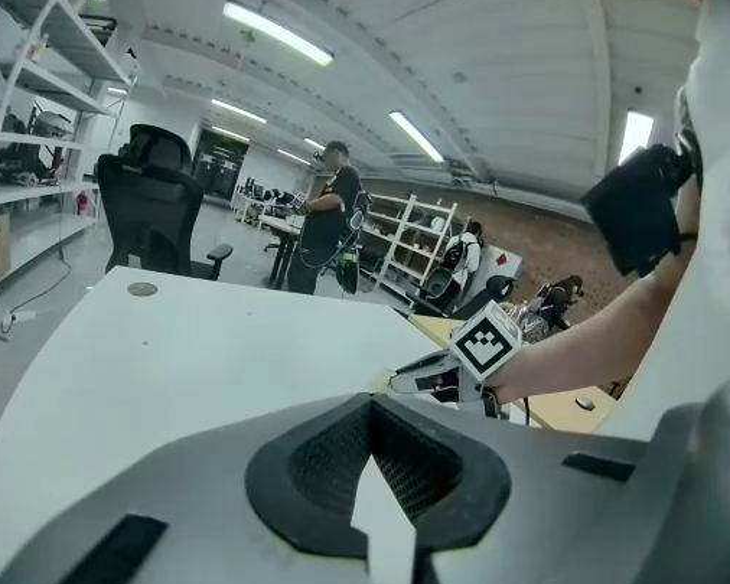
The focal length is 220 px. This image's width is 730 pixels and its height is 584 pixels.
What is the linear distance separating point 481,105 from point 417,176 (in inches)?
99.73

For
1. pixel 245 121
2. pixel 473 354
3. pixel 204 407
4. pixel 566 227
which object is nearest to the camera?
pixel 204 407

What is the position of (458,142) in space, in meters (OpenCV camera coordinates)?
(1.365, -2.209, 2.683)

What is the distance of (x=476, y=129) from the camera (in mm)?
2366

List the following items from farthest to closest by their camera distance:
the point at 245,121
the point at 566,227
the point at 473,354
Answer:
the point at 245,121 > the point at 566,227 > the point at 473,354

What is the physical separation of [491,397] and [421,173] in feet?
15.997

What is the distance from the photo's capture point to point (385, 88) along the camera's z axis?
2250 mm

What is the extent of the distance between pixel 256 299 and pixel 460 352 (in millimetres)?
428

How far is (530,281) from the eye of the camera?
2.923m

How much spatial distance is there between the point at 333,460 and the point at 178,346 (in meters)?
0.300

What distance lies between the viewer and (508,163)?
2.774 m

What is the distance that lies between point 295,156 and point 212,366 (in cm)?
599.3

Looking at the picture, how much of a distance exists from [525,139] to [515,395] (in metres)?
3.318

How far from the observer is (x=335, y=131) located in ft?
13.328

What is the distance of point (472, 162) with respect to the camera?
3.063 m

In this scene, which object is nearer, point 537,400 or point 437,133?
point 537,400

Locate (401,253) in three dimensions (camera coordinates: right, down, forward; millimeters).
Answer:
(734, -779, 4271)

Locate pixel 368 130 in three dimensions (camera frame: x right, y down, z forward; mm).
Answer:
(66, -3161, 3680)

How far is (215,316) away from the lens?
34.6cm

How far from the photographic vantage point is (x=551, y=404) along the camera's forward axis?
0.494 m

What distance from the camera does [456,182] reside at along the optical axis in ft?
12.426

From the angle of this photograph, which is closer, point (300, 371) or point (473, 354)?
point (473, 354)

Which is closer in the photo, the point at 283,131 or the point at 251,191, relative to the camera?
the point at 283,131
